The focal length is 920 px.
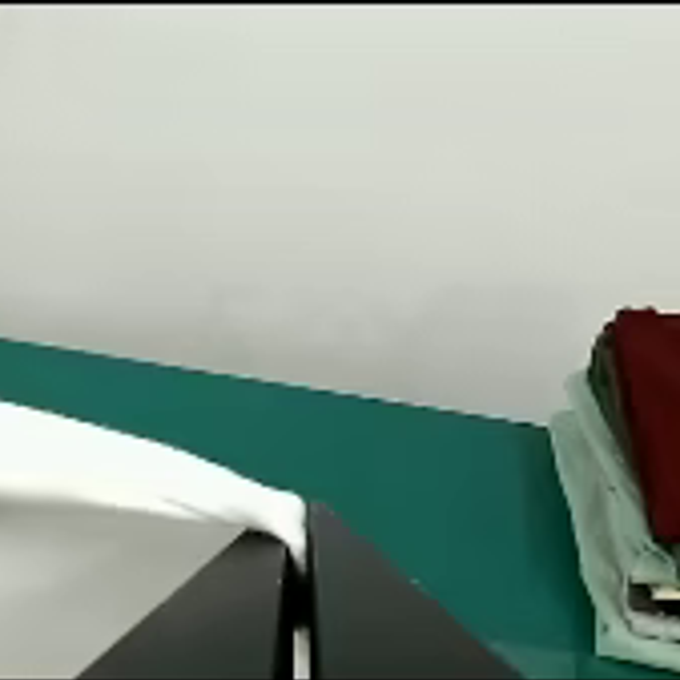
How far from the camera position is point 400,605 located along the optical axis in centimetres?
12.4

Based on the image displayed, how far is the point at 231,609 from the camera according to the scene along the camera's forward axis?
120 mm

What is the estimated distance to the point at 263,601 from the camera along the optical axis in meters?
0.122

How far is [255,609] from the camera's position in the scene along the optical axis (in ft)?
0.393

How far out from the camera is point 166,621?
0.115 metres

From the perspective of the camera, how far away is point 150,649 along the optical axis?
10.6 cm
